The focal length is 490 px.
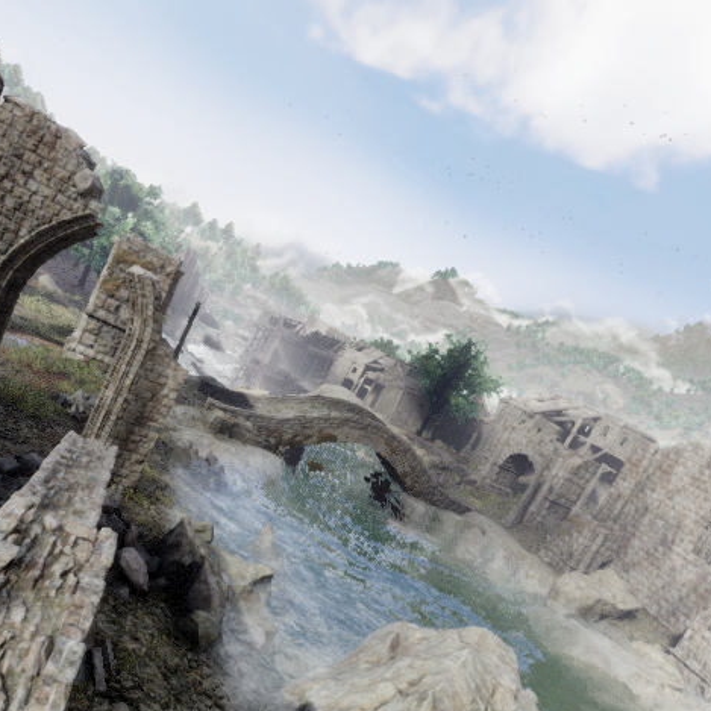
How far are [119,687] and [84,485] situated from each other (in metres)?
3.01

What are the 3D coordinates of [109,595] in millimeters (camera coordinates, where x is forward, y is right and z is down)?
(8465, -4600, 4511)

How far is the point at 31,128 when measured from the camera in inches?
417

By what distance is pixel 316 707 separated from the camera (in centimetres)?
845

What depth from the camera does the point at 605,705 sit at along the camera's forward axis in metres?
17.9

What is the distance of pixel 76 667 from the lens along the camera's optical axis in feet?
7.67

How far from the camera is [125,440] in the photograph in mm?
12666

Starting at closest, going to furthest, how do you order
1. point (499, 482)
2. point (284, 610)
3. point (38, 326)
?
point (284, 610)
point (38, 326)
point (499, 482)

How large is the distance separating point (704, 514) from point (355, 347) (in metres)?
57.9

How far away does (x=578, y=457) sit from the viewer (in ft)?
115

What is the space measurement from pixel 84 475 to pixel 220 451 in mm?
15089

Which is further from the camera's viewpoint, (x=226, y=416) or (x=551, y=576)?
(x=551, y=576)

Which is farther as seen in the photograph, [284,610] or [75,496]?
[284,610]

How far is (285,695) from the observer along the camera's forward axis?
9093mm

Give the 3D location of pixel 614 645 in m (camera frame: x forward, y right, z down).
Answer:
(21.41, 11.72, 13.23)

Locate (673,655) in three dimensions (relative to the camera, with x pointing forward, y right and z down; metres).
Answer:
(21.95, 14.71, 14.01)

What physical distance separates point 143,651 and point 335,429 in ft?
69.1

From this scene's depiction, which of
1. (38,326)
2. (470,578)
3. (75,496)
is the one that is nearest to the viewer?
(75,496)

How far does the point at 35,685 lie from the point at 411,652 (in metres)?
10.7

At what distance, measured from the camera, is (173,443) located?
18711 mm

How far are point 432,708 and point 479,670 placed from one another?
2708mm

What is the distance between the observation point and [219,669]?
28.6ft

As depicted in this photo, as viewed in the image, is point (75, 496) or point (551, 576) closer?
point (75, 496)
